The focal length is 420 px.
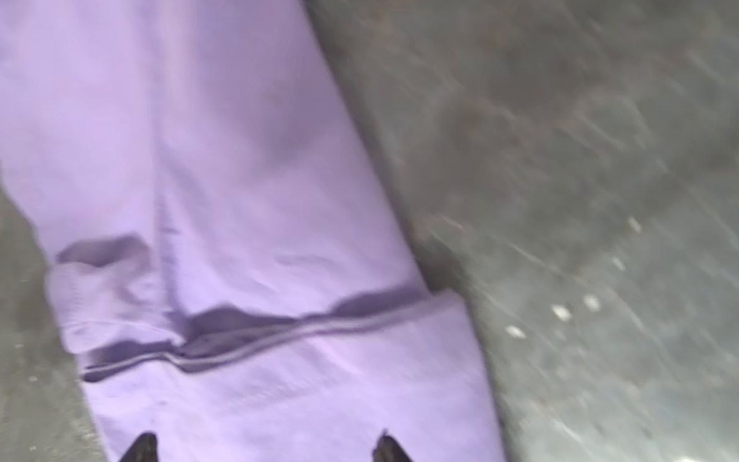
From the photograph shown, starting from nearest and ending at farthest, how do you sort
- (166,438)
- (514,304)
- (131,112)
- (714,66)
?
(714,66)
(514,304)
(131,112)
(166,438)

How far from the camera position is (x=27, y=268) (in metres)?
0.231

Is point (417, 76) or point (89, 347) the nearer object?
point (417, 76)

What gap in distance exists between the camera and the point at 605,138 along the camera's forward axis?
4.95 inches

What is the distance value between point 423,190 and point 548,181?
33mm

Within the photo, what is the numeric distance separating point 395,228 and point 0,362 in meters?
0.321

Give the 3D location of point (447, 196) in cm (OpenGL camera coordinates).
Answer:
(2.2, 1.0, -14.1)

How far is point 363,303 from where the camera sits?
0.148 metres

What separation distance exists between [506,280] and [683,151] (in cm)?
5.0

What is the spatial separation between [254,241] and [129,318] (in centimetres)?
7.6

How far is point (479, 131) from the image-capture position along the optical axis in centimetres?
13.4

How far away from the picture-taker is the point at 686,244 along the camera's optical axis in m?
0.125

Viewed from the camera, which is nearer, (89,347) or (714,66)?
(714,66)

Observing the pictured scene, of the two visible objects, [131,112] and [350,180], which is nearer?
[350,180]

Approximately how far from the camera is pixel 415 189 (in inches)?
5.64

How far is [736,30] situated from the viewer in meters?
0.115

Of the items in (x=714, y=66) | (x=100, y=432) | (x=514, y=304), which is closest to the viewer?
(x=714, y=66)

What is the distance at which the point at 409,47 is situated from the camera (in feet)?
0.445

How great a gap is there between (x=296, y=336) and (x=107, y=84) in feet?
0.445

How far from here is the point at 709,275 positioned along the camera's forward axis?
0.411 ft

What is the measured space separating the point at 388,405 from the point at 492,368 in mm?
34

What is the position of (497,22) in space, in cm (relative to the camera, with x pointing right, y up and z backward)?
(3.4, 5.5, -12.8)

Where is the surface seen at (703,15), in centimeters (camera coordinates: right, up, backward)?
(7.3, 4.6, -11.6)
